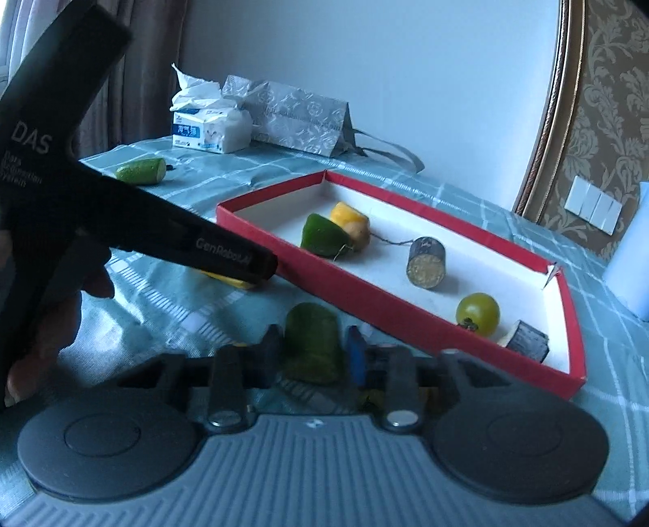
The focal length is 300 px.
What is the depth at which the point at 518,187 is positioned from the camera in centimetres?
61.5

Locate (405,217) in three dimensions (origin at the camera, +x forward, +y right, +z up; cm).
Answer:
(34.2, 10.7, 4.9)

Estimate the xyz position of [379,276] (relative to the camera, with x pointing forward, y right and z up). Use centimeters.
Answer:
(25.0, 5.4, -1.4)

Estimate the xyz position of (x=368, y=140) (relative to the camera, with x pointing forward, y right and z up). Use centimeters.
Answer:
(61.0, 11.6, 25.6)

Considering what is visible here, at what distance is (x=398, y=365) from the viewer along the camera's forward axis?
0.270ft

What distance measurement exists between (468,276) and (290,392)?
0.21 metres

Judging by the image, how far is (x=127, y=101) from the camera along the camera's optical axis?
0.78 meters

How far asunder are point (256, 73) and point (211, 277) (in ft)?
2.90

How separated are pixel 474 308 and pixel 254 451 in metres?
0.19

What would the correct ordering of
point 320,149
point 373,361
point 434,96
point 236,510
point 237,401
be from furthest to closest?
point 434,96 → point 320,149 → point 373,361 → point 237,401 → point 236,510

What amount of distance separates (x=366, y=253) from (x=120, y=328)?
0.21 m

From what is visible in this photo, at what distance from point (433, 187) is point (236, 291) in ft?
1.56

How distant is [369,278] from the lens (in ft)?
0.80

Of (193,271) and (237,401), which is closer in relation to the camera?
(237,401)

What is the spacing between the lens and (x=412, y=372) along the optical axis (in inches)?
3.01

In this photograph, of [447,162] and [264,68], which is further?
[264,68]

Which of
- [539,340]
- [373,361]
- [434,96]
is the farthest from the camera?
[434,96]

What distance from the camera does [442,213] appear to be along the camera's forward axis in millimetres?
326

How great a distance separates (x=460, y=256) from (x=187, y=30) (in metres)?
1.26

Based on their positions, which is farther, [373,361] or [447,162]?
[447,162]

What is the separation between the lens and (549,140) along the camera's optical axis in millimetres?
495

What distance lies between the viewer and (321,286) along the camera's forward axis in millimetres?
209

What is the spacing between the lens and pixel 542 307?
246 mm
